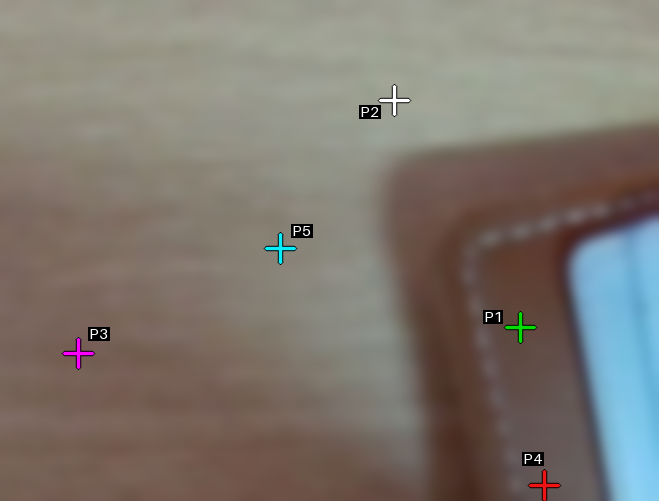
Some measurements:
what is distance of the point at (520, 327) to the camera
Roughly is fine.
3 inches.
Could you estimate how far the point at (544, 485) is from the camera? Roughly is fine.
3 inches.
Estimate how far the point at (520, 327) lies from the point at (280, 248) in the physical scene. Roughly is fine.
1 inch.
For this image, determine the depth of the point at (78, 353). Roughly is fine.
3 inches.
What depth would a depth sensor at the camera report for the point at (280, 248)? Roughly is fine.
3 inches.
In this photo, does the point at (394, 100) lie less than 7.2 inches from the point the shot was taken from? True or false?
True.
